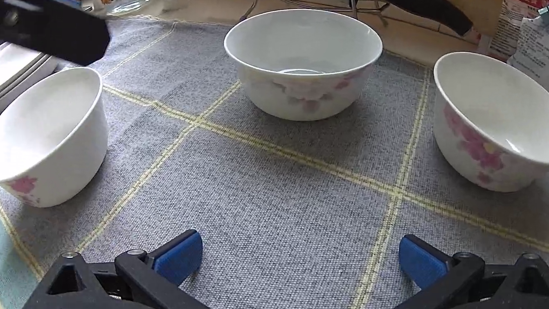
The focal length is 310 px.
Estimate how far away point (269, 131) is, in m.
0.209
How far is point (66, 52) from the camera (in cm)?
6.8
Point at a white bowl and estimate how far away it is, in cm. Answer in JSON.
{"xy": [303, 64], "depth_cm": 24.8}
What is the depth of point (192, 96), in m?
0.237
